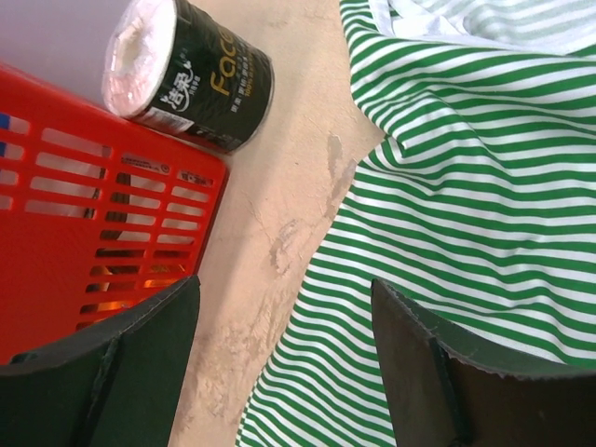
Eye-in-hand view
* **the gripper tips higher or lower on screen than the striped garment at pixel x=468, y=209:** Lower.
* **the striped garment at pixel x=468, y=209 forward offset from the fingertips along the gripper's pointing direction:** 6.0 centimeters.
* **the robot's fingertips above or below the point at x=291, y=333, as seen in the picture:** Above.
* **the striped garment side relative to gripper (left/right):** Right.
